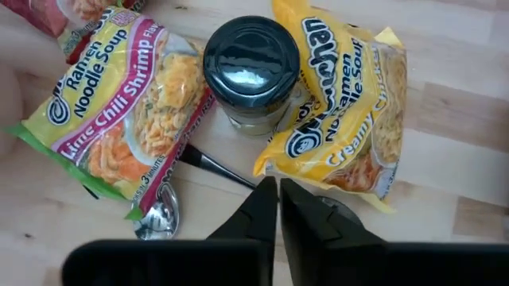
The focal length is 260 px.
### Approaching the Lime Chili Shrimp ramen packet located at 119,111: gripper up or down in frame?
Up.

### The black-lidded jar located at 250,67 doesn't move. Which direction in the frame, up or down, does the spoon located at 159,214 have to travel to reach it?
Up.

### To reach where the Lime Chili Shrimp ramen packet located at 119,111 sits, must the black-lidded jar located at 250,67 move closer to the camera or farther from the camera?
Farther.

